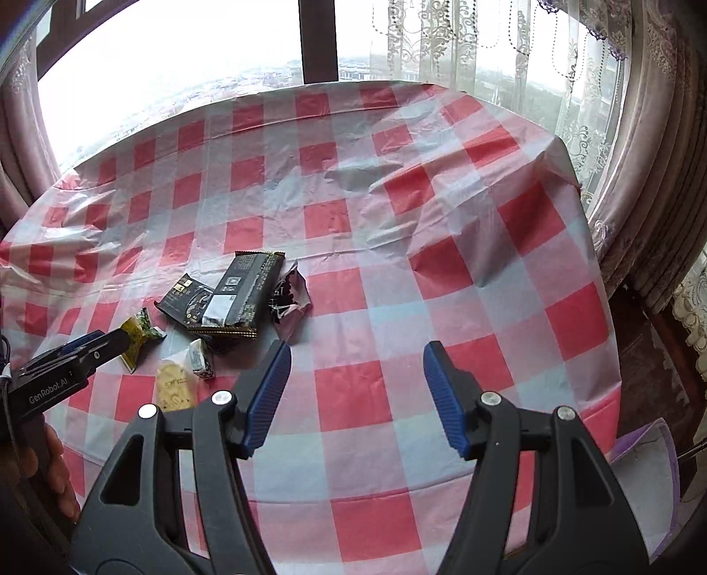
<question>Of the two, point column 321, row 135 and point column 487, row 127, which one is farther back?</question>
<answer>The farther one is point column 321, row 135.</answer>
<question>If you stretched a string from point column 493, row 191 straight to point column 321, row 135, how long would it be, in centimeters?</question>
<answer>The distance is about 27.8 cm.</answer>
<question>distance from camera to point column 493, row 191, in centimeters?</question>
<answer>I'd estimate 23.2 cm.</answer>
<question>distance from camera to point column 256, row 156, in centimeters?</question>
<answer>The camera is 37.8 cm from point column 256, row 156.</answer>
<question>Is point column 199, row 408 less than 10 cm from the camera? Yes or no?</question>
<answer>Yes.</answer>
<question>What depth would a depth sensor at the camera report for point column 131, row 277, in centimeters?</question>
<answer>Close to 30.0 cm.</answer>
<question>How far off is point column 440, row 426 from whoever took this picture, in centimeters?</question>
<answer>18.1 cm or so.</answer>
